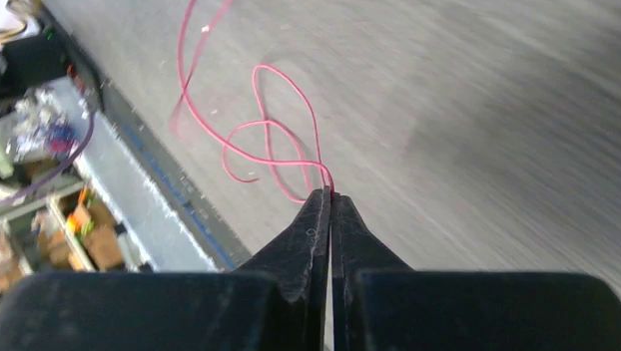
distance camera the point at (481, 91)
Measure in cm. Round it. 13 cm
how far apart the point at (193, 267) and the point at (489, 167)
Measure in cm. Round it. 51 cm
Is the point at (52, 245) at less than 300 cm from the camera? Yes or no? No
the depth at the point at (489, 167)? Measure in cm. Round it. 14 cm
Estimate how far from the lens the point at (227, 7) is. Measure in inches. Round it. 9 in
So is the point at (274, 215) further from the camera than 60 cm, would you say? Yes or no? No
